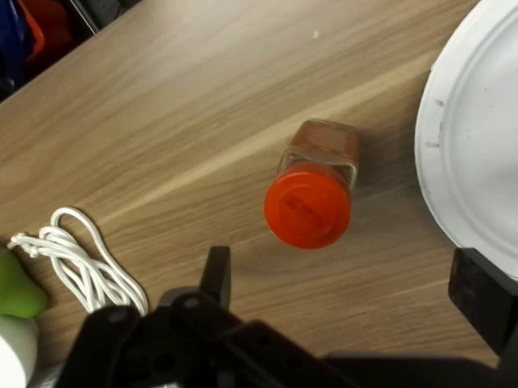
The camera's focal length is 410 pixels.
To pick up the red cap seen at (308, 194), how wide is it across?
~4.2 cm.

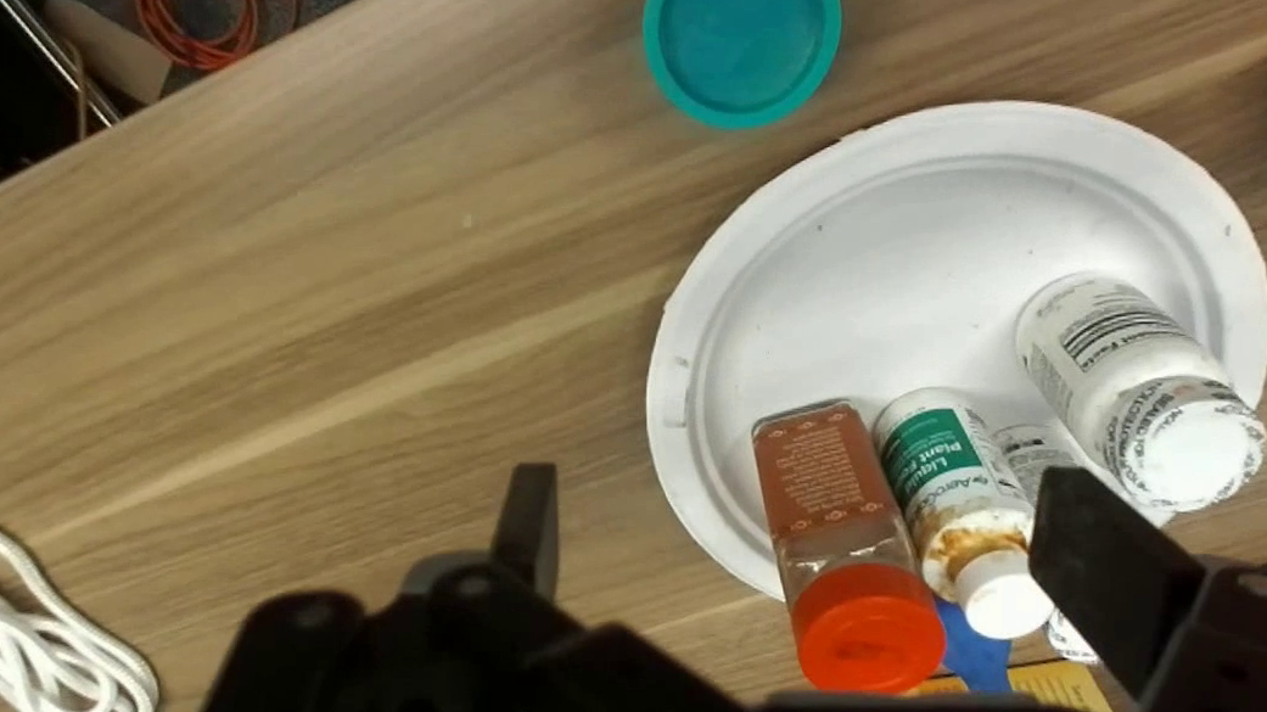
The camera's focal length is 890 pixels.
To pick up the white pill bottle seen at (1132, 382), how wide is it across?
~4.5 cm.

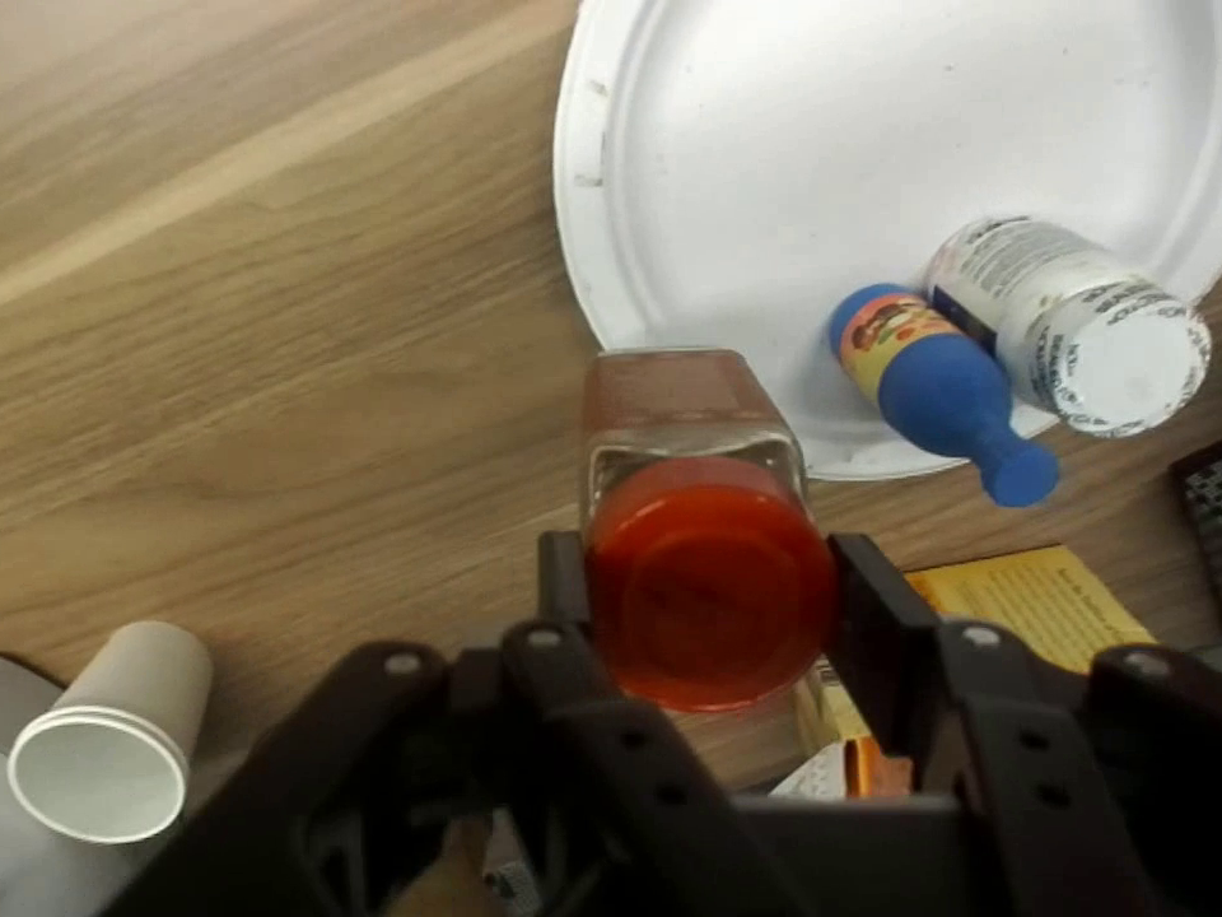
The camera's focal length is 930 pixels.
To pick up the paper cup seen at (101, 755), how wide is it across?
~5.2 cm.

